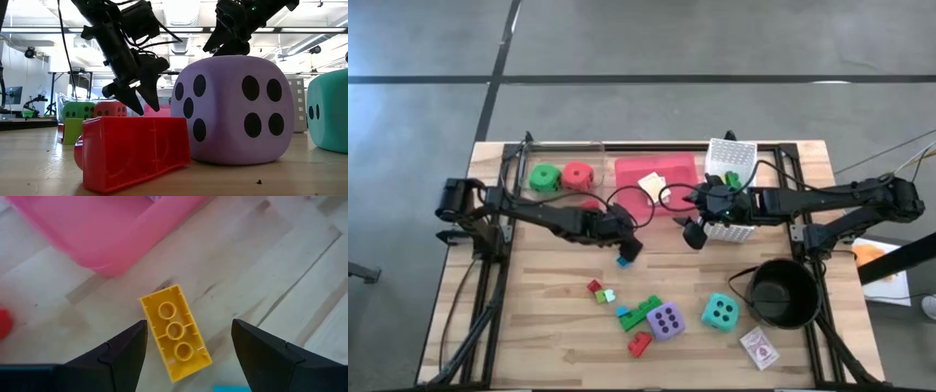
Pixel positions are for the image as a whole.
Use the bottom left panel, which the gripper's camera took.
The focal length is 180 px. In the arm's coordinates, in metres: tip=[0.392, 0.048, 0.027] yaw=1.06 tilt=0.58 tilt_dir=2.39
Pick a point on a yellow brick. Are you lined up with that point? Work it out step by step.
Yellow brick: pixel (175, 331)
Spot straight below the gripper: (184, 327)
Error right in the picture: about -0.006 m
Error up in the picture: about -0.003 m
Picture right, in the arm's axes = (cos(yaw), sin(yaw)) = (cos(1.06), sin(1.06)) = (0.489, 0.872)
Picture up, in the arm's axes = (-sin(yaw), cos(yaw)) = (-0.872, 0.489)
Move = error right * picture right + error up * picture up = -0.006 * (0.489, 0.872) + (-0.003) * (-0.872, 0.489) = (0.000, -0.007) m
Target = tip + move = (0.392, 0.048) + (0.000, -0.007) = (0.392, 0.041) m
Distance to move = sqrt(0.000^2 + (-0.007)^2) = 0.007 m
Lined up (within 0.02 m)? 0.007 < 0.02, so yes
